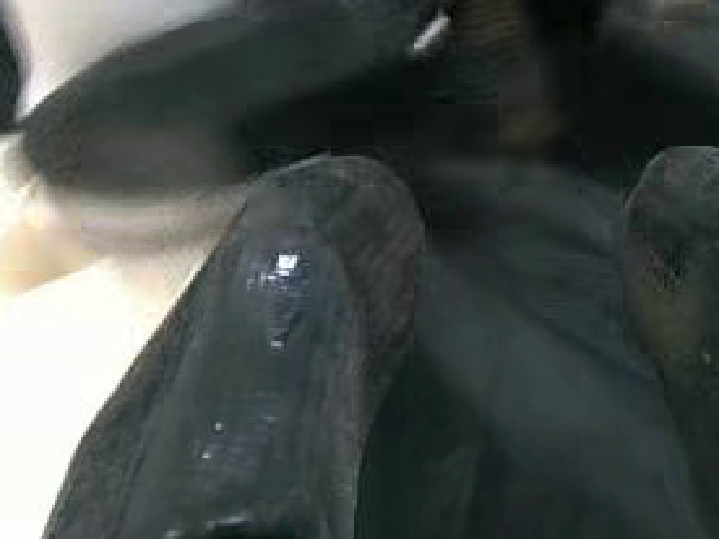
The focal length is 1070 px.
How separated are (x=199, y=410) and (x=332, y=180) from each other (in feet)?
0.098

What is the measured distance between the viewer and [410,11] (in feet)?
0.455

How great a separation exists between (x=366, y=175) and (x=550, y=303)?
109 millimetres

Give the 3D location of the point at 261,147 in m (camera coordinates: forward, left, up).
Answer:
(0.146, 0.013, 0.017)

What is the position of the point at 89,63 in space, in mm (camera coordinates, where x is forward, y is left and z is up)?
(153, 39, 30)

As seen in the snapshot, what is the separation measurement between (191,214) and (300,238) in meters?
0.079

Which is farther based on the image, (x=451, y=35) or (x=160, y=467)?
(x=451, y=35)

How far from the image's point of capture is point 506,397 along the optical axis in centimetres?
18.4

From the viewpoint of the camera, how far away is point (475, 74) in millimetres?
151

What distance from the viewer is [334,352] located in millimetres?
68

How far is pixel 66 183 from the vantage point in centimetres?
15.1

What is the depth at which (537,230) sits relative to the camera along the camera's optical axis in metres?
0.207

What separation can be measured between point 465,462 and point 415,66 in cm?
7.0

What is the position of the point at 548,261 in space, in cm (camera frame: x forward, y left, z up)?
(20.2, -3.6, 0.2)

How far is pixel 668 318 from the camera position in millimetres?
88

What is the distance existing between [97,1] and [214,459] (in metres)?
0.106

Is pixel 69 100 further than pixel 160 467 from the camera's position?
Yes

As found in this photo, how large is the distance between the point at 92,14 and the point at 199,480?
0.107 m

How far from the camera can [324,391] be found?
0.214 ft

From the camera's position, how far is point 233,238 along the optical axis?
3.12 inches
